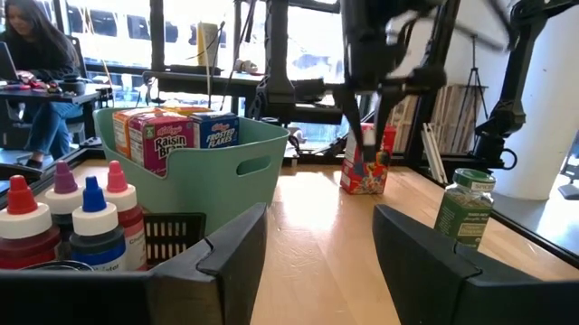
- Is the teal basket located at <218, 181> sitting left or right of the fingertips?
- left
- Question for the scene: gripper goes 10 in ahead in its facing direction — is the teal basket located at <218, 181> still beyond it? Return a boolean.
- false
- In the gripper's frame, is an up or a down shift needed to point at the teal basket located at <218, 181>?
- down
